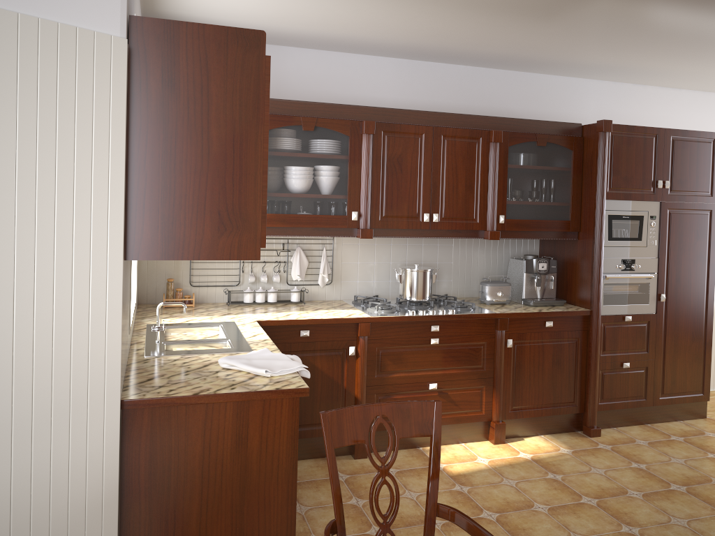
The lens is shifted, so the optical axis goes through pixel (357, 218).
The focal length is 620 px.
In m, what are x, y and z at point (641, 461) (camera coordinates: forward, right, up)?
(3.60, 1.65, -1.42)

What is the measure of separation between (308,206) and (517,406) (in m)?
1.82

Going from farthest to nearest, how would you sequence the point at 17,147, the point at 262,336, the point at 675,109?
the point at 675,109 > the point at 262,336 > the point at 17,147

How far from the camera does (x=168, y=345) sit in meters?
2.73

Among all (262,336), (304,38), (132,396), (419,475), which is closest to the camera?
(132,396)

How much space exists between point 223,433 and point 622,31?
290 cm

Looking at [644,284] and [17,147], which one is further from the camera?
[644,284]

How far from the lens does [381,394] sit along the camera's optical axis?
360 centimetres

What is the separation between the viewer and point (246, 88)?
6.81 feet

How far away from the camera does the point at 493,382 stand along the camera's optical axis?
382 cm

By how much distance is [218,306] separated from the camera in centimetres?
372

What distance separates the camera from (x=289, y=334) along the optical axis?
341 cm

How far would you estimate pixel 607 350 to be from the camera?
4.08 meters

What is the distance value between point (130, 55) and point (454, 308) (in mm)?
2533

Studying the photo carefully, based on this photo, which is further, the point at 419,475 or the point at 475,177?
the point at 475,177

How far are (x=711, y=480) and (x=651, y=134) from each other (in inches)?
84.2

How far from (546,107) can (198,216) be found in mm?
3253

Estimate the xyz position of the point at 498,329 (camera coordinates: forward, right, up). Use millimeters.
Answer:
(3774, 864, -675)

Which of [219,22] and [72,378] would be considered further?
[219,22]

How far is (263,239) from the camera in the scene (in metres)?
2.11

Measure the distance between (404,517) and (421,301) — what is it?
1456 mm

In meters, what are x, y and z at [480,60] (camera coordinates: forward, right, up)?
(4.15, 0.83, 1.07)

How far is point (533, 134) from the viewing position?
3.98 meters
